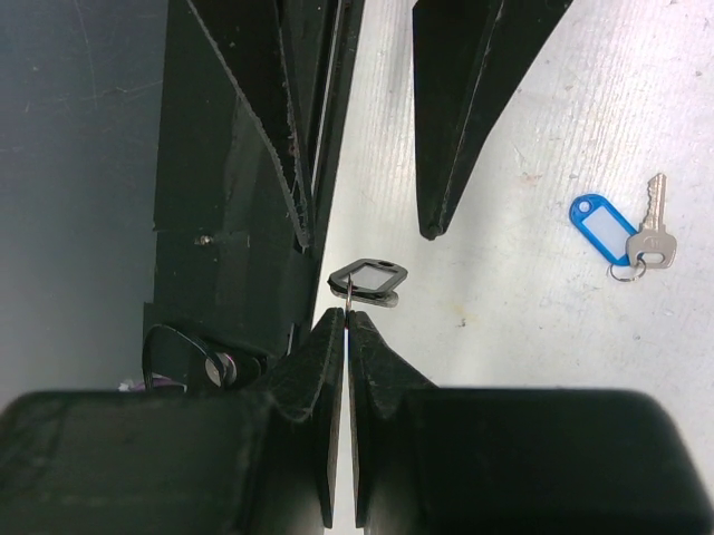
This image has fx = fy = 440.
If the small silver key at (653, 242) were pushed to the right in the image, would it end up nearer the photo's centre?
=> no
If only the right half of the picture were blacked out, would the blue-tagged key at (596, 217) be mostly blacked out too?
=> yes
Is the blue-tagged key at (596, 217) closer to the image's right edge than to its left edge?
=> yes
